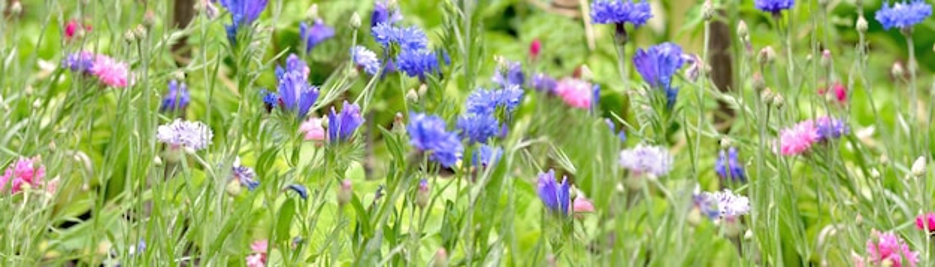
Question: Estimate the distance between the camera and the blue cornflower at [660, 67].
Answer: about 5.5 ft

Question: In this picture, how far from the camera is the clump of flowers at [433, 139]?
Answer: about 4.8 ft

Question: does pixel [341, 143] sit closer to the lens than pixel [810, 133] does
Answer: yes

